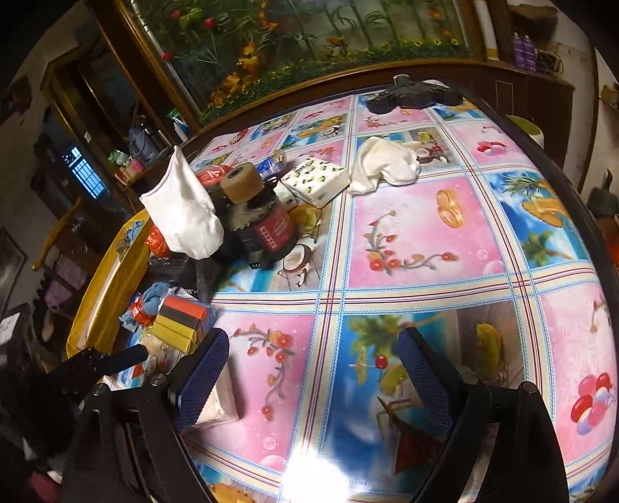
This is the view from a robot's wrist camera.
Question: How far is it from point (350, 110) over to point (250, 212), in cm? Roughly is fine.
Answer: 42 centimeters

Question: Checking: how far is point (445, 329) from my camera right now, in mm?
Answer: 155 millimeters

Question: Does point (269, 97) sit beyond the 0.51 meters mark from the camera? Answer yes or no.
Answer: yes

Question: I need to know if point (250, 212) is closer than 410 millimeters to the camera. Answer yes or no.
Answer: yes

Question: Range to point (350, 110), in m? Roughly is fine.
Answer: 0.47 meters

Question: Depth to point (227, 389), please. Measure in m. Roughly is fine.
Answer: 0.18 meters

